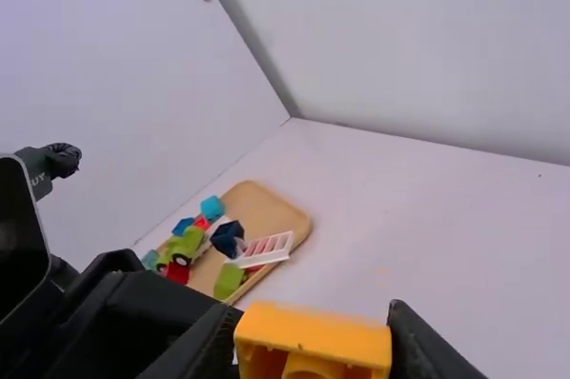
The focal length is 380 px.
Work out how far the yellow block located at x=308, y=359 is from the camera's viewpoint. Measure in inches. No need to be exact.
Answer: 3 inches, roughly.
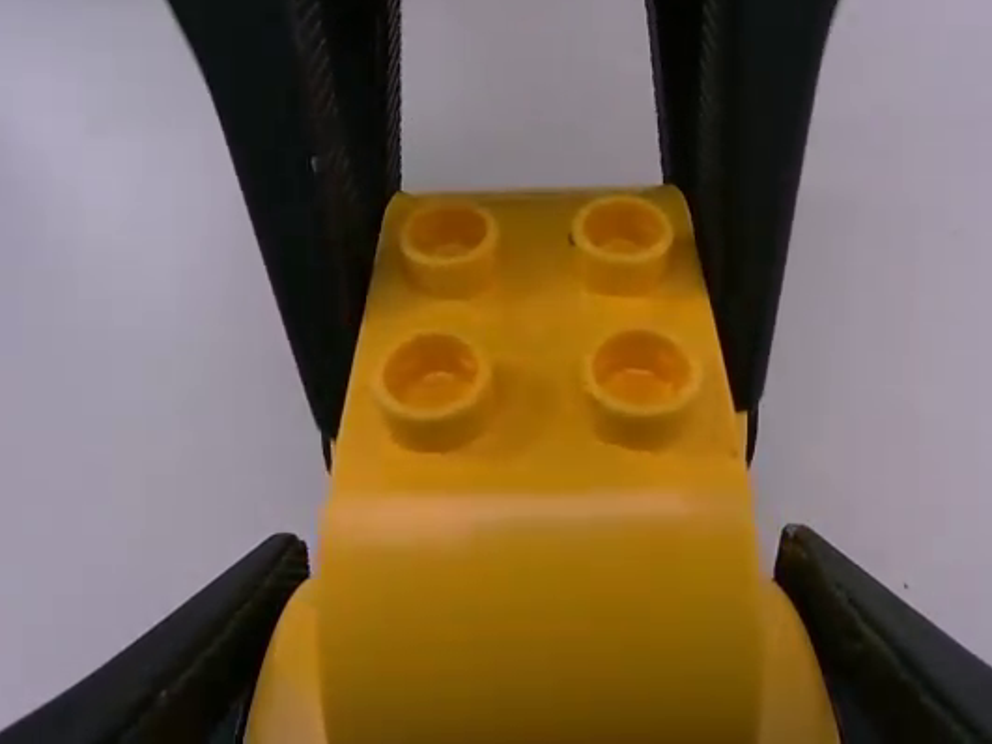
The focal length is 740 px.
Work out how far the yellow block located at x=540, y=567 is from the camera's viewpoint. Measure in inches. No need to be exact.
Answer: 2 inches, roughly.
